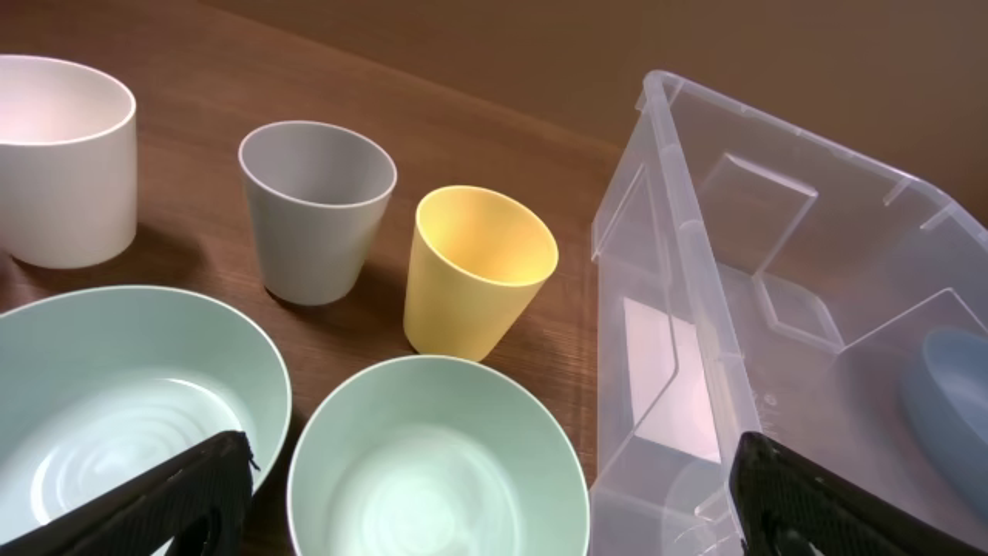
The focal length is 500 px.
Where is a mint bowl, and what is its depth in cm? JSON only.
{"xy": [440, 462], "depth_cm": 24.7}
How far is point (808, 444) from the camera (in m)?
0.34
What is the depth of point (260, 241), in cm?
26.2
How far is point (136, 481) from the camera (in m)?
0.07
